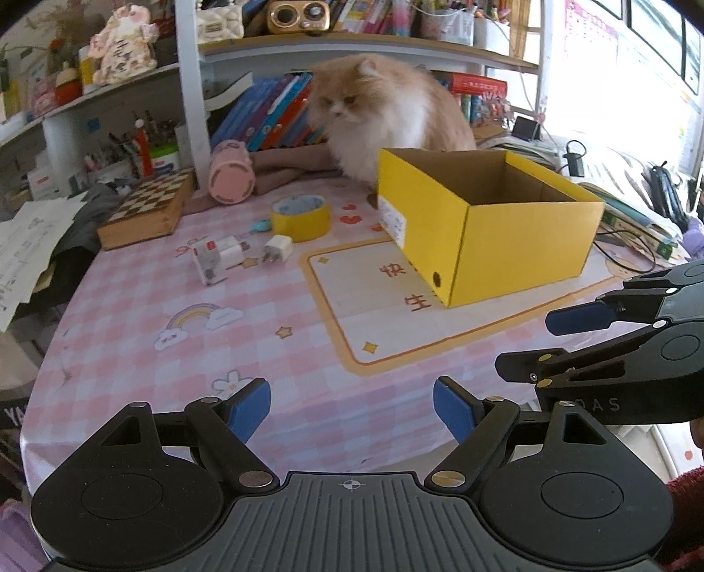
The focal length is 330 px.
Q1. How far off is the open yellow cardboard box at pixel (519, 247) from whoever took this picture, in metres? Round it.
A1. Somewhere near 0.31 m.

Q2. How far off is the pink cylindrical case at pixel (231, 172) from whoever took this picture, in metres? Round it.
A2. Somewhere near 0.52 m.

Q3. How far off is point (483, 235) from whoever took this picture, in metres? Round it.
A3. Somewhere near 0.29 m.

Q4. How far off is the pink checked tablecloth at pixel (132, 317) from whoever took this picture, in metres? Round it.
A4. Somewhere near 0.33 m.

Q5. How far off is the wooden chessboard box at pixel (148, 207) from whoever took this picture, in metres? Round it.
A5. Somewhere near 0.47 m.

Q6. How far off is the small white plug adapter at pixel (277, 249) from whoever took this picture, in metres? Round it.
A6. Somewhere near 0.39 m.

